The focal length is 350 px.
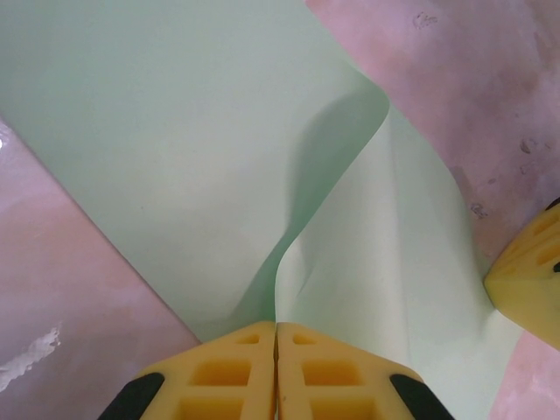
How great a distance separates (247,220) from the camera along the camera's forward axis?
99 millimetres

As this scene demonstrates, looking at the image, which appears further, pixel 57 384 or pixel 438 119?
pixel 438 119

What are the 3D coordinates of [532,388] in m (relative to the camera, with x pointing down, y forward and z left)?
(0.068, 0.132, -0.100)

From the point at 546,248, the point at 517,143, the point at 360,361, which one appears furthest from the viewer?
the point at 517,143

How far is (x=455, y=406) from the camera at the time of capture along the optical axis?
0.115m

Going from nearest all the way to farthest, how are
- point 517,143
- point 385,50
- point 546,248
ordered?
point 546,248, point 385,50, point 517,143

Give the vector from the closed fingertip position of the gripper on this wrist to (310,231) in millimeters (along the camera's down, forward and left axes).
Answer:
(-29, 11, -10)

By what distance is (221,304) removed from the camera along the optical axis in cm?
9.3

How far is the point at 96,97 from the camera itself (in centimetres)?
8.9

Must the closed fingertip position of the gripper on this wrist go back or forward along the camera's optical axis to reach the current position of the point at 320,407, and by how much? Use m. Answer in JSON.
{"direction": "back", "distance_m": 0.037}

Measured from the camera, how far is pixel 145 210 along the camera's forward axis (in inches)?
3.54

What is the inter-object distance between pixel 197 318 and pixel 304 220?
0.041m

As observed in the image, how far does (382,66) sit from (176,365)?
119 millimetres

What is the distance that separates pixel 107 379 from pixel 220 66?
0.295 ft

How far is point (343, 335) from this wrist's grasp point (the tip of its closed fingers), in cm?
2.1

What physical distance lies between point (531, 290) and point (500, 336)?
0.040 meters

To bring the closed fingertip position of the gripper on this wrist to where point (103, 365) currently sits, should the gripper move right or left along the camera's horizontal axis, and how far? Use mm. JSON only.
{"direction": "left", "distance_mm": 42}

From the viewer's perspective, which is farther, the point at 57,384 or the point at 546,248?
the point at 546,248

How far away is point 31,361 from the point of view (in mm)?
77

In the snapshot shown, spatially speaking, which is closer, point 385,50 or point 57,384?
point 57,384

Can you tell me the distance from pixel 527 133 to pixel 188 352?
168 millimetres

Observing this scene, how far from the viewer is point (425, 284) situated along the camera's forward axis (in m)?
0.118

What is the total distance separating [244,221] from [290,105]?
41mm

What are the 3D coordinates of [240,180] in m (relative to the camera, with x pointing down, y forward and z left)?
(-0.009, 0.100, 0.010)

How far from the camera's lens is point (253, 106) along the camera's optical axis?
10.5 cm

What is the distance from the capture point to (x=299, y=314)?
3.90 inches

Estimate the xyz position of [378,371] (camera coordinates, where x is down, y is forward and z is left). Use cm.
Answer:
(3.0, 6.5, -2.0)
